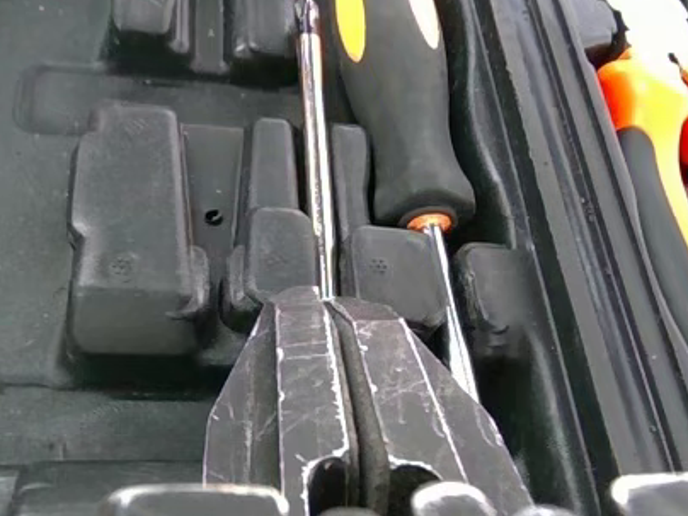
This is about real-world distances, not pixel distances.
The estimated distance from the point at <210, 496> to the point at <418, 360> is 3.3 centimetres.
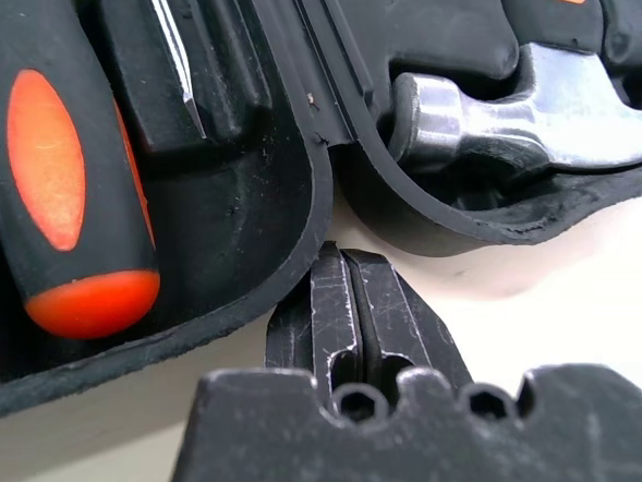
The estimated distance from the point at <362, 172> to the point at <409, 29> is 4.1 centimetres.
